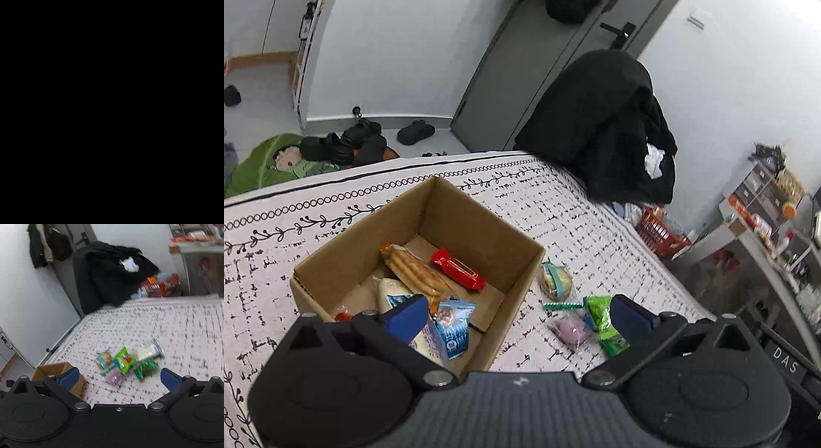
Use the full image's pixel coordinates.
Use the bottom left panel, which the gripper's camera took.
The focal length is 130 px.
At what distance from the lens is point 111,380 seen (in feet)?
0.946

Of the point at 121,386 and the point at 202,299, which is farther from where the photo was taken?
the point at 202,299

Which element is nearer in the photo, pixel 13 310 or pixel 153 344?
pixel 153 344

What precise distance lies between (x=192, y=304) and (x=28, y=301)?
4.652ft

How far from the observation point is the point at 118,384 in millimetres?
289

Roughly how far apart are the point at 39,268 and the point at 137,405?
1.610 meters

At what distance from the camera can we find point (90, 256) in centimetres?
51.2

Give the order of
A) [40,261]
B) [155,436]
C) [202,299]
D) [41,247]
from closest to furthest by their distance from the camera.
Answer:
[155,436]
[202,299]
[41,247]
[40,261]

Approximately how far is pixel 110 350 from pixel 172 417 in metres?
0.357

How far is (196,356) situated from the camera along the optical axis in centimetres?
24.4

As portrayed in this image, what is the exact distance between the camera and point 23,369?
1474 mm

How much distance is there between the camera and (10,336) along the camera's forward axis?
0.998 m

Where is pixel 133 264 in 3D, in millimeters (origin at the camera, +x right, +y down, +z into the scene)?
(110, -384, 606)

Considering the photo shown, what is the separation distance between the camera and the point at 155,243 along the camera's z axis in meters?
0.664

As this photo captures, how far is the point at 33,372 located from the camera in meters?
1.327

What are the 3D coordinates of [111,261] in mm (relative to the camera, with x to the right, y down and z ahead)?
(-9, -373, 572)

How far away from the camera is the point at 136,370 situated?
0.941 feet

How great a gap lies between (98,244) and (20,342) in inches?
45.71

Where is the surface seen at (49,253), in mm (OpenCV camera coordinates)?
(-632, -807, 961)

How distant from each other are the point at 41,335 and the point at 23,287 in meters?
0.585

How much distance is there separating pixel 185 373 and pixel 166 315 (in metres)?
0.234

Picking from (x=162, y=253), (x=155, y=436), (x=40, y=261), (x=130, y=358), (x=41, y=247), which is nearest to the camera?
(x=155, y=436)

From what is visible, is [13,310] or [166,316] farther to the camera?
[13,310]
